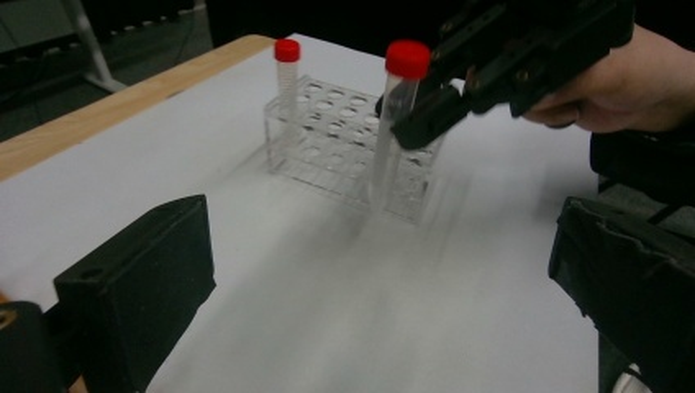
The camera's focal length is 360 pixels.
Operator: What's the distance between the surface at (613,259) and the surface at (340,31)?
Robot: 125.4 cm
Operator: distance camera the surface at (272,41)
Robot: 64.6 cm
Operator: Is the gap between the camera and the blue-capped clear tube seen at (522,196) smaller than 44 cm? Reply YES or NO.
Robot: Blue-capped clear tube not found
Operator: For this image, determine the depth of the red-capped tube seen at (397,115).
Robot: 18.8 cm
